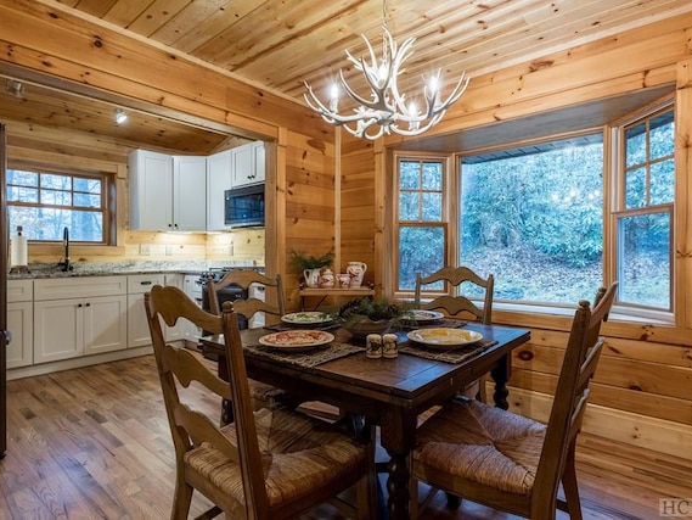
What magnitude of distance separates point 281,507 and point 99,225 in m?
4.51

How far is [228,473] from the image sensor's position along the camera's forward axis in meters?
1.19

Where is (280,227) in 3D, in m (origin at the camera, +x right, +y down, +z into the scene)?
(-0.53, -0.26, 3.21)

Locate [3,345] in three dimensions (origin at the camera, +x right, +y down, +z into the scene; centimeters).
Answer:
(-185, 46, 217)

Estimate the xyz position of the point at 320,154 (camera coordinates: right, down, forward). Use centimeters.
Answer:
(-23, -94, 356)

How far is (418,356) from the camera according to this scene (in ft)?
4.75

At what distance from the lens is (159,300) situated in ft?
3.74

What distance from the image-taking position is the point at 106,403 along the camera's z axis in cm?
290

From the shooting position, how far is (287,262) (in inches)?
129

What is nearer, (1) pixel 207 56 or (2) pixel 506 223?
(1) pixel 207 56

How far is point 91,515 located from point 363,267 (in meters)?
2.26

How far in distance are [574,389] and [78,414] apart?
3.01 metres

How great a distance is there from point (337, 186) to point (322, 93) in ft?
2.65

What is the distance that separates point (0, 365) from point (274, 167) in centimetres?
211

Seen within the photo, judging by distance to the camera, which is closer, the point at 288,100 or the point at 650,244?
the point at 650,244

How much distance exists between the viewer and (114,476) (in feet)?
6.47

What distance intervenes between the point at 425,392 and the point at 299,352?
0.52 m

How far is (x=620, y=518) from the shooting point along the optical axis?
1.65 m

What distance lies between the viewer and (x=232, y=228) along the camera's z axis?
4.46 meters

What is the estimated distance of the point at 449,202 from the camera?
339 centimetres

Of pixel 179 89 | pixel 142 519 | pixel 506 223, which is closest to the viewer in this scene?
pixel 142 519

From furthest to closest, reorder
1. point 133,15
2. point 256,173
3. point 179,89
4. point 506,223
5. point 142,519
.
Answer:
point 256,173, point 506,223, point 179,89, point 133,15, point 142,519

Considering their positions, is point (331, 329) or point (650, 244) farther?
point (650, 244)
